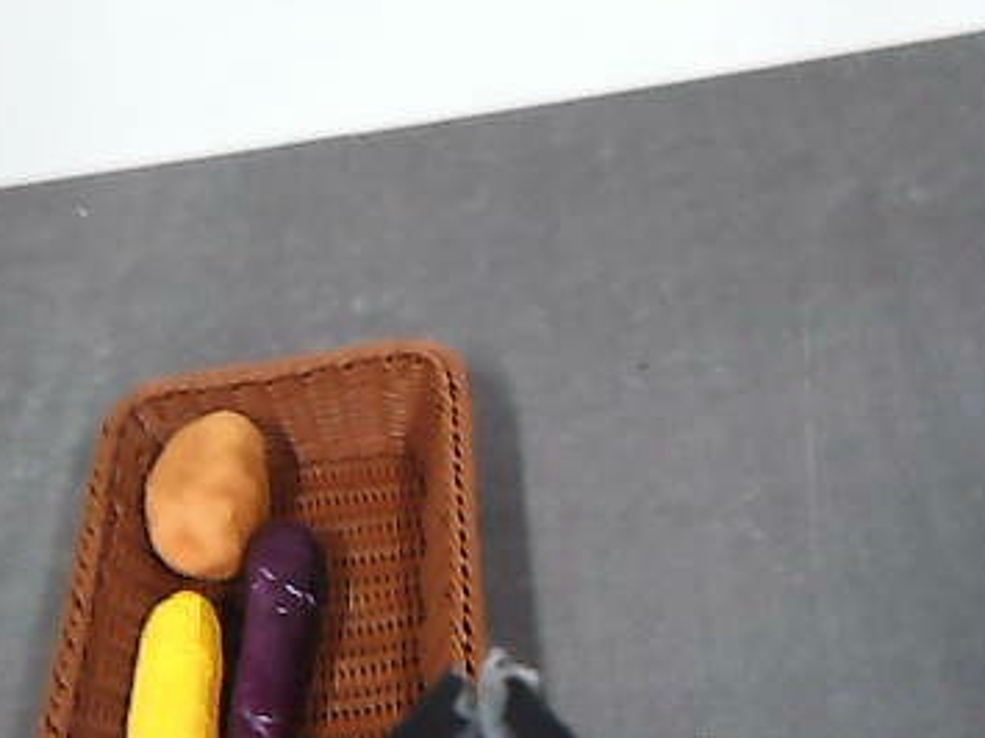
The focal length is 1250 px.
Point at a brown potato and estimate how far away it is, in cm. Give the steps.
Pixel: (209, 475)
Edges: (208, 414), (208, 578)
Apparent span = 578 − 414 = 164 px
True span ≈ 8.5 cm
Distance = focal length × true span ÷ apparent span = 1250 × 8.5 ÷ 164 = 64.8 cm
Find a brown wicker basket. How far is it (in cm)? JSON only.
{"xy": [370, 420], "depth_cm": 66.7}
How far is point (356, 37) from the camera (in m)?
0.827
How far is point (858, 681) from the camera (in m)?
0.565
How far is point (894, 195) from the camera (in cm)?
76.8
